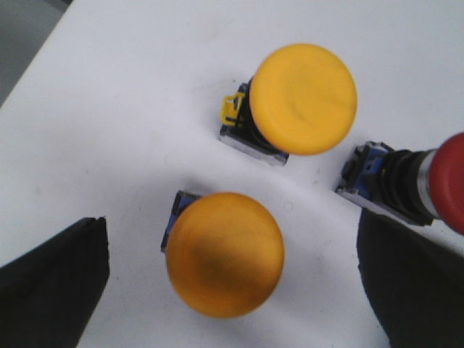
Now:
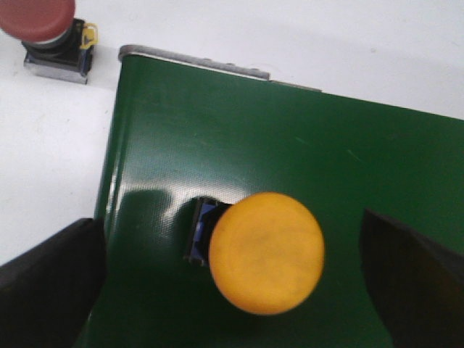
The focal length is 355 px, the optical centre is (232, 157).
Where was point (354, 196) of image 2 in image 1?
out of view
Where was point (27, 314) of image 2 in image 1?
on the gripper
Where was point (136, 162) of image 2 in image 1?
out of view
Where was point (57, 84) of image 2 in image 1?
[354, 206]
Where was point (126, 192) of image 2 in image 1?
out of view
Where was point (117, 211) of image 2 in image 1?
out of view
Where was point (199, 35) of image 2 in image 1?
out of view
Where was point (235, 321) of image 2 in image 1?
out of view
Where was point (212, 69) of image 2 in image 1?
out of view
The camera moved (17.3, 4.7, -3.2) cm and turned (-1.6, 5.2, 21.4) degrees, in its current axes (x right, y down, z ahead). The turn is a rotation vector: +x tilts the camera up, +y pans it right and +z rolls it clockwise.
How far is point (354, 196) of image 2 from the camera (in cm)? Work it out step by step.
Match in image 1: out of view, so can't triangulate
Depth ~ 20.4 cm
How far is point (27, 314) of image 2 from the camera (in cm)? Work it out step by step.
Match in image 1: it moves with the camera, so can't triangulate
Depth ~ 6.7 cm
